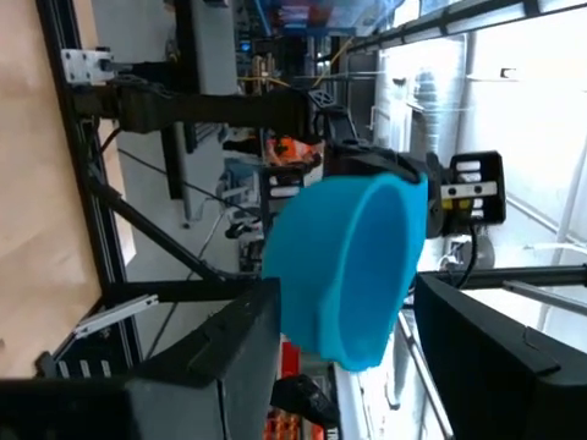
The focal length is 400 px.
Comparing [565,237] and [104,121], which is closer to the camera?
[104,121]

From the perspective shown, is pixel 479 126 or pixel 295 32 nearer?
pixel 295 32

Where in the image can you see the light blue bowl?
(346, 275)

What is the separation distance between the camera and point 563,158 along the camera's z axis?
8.464 ft

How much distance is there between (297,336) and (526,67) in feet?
11.771

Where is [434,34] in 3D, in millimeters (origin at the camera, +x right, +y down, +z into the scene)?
(1077, -1408, 2954)

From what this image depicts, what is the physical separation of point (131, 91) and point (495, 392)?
705 millimetres

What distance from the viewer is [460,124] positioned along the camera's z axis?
381.1cm

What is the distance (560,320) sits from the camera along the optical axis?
2559 millimetres

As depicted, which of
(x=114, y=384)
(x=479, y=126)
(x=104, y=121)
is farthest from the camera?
(x=479, y=126)

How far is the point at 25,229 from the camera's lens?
0.573m

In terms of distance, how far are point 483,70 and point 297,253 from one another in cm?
413.7

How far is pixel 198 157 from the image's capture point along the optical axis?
1225mm

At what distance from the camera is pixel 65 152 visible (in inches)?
26.58

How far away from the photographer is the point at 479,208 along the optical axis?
296mm

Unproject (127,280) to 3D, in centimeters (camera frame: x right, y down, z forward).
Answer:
(-35.1, 12.9, 85.9)

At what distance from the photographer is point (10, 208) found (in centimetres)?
54.6

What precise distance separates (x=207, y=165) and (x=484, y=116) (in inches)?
122.40
